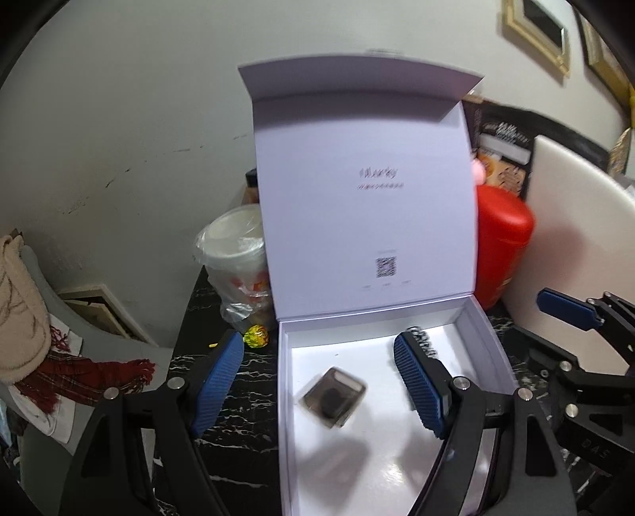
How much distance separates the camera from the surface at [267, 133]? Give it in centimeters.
About 19.9 centimeters from the camera.

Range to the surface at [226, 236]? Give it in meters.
0.223 meters or so.

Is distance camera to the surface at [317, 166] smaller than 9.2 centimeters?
nope

